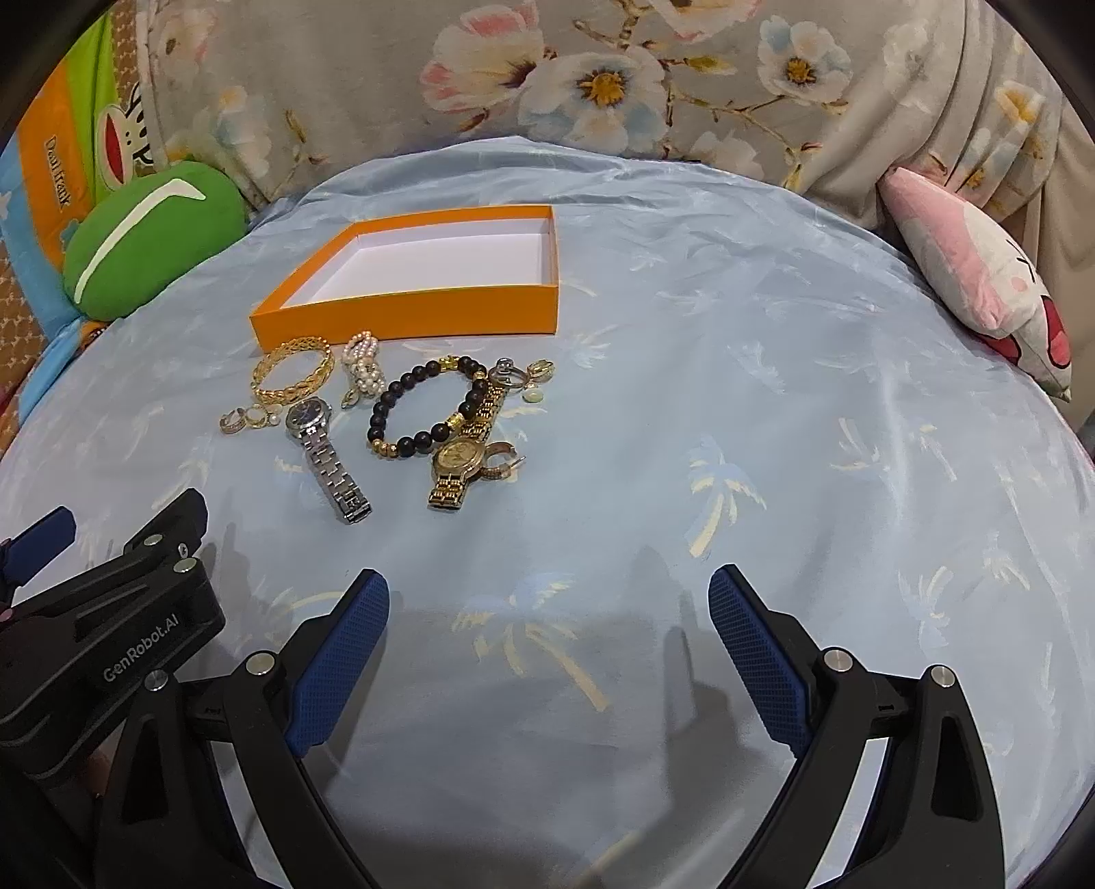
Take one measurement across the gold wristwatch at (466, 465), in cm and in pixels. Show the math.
Physical size ≈ 3.6 cm
Endpoints: (432, 488), (504, 441)
Apparent size = √((504 - 432)² + (488 - 441)²) = 86 px
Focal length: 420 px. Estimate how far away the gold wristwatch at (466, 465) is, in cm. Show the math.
Depth = focal length · physical size / apparent size = 420 · 3.6 / 86 = 17.6 cm
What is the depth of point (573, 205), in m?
0.446
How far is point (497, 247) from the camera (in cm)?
35.1
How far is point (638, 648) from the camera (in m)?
0.122
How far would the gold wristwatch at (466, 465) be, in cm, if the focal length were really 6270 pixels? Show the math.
Depth = focal length · physical size / apparent size = 6270 · 3.6 / 86 = 262.5 cm
